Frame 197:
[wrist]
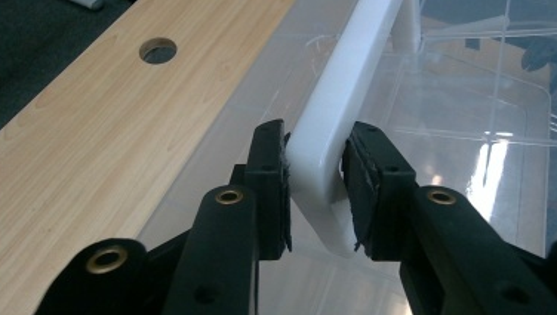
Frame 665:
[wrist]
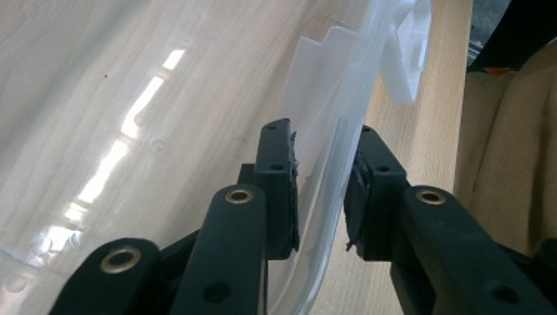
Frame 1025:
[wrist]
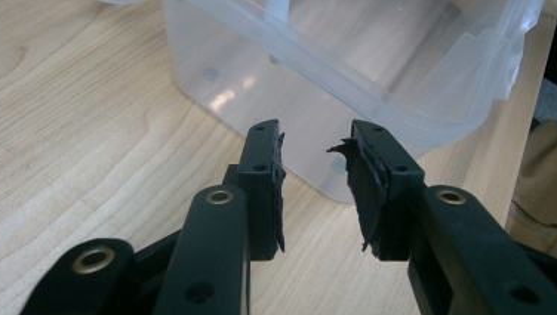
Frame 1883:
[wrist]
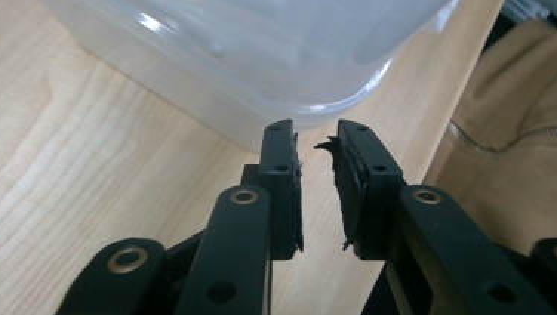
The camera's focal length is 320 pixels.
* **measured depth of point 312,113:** 11 cm
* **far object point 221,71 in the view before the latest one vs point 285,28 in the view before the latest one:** point 221,71 in the view before the latest one
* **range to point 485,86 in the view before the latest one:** 16 cm
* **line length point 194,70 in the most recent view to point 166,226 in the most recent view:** 12 cm
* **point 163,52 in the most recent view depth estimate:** 12 cm
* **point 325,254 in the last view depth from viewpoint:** 22 cm
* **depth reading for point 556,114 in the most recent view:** 22 cm
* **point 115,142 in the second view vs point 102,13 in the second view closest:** point 115,142 in the second view
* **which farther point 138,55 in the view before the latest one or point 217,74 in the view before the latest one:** point 138,55 in the view before the latest one
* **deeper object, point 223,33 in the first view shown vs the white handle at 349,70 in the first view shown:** point 223,33 in the first view shown
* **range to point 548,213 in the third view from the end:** 18 cm
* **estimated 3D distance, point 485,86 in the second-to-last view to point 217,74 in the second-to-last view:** 15 cm
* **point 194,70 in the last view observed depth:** 13 cm
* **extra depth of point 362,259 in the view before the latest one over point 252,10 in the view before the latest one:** 7 cm
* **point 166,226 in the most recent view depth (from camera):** 21 cm
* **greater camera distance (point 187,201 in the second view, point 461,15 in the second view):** point 461,15 in the second view
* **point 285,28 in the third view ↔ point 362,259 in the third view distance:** 15 cm
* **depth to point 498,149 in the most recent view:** 27 cm
